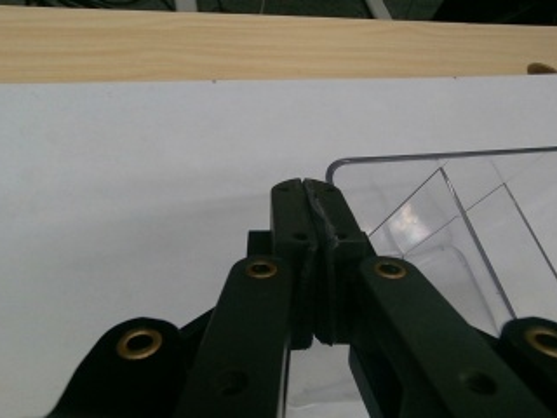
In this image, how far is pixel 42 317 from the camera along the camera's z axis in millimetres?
162

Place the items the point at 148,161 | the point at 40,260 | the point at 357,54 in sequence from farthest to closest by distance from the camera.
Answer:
the point at 357,54 > the point at 148,161 > the point at 40,260

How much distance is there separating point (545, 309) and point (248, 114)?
8.42 inches

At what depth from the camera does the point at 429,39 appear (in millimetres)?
364

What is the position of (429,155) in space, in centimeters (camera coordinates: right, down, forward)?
(10.4, -3.7, 26.0)

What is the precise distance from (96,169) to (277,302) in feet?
0.556

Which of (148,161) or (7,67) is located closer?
(148,161)

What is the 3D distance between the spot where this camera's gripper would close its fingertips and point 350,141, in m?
0.151

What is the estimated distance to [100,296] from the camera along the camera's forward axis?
171mm

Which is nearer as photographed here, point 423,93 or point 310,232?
point 310,232

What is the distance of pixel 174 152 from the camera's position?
21.7 cm

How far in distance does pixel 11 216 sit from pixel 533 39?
0.504 meters

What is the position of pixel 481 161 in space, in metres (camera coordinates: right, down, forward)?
(0.145, -0.034, 0.269)

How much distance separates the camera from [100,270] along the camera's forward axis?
17.6 centimetres

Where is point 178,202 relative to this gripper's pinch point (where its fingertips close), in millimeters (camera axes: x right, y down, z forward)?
(-63, -5, 90)

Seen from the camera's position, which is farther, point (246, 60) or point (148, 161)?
point (246, 60)

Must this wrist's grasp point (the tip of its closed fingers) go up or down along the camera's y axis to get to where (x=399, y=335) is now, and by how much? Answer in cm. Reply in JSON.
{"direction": "down", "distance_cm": 1.8}

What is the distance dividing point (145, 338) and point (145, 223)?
140 mm

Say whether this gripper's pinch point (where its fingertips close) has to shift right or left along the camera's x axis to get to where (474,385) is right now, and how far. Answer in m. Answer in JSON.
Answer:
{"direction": "right", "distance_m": 0.017}

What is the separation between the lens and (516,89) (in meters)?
0.320

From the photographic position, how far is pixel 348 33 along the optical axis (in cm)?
33.8

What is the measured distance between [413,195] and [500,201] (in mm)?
66

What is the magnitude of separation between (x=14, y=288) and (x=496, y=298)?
24.9cm

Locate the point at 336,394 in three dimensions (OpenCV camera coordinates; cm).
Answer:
(2.7, 8.5, 17.3)

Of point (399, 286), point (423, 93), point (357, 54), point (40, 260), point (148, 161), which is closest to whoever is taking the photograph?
point (399, 286)

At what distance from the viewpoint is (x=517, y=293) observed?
22.1cm

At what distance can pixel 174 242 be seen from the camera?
19.1 centimetres
